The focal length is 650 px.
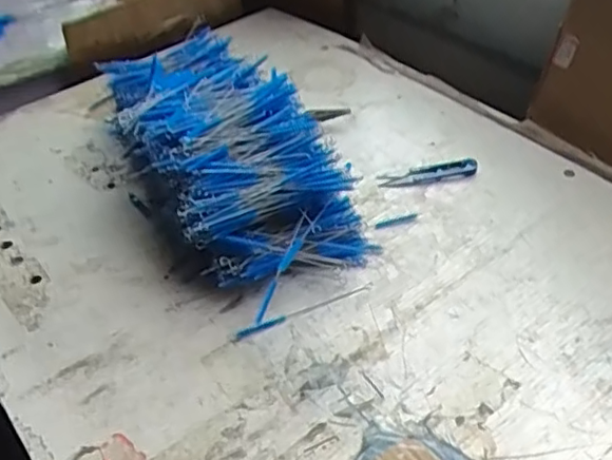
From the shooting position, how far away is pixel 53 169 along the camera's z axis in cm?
75.5

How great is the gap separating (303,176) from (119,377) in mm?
228

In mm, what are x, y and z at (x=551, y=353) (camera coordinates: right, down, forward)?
(195, 99, 517)

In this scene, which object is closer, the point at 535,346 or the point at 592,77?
the point at 535,346

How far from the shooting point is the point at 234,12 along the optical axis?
1024 millimetres

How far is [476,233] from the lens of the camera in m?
0.62

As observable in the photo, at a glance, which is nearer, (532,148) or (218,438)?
(218,438)

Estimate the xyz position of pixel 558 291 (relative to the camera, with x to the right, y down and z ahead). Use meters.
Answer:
(0.220, 0.054, 0.565)

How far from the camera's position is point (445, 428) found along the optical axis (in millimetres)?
472

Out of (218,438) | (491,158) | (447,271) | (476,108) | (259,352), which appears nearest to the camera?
(218,438)

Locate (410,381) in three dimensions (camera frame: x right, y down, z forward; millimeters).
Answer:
(81, 117, 503)

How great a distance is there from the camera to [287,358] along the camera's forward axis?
1.723 ft

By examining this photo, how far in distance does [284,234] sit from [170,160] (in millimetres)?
124

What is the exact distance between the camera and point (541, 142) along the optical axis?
0.74 m

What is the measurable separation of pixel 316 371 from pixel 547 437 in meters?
0.18

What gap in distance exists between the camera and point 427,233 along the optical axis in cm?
62.6

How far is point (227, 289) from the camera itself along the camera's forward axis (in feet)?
1.88

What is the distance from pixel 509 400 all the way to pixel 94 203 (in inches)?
17.89

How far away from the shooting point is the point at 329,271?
578mm

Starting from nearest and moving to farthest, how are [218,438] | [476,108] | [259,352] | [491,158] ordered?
[218,438]
[259,352]
[491,158]
[476,108]

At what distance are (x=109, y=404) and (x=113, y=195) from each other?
256mm

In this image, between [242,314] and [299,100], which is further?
[299,100]

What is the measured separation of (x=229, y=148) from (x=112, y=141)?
0.672 ft
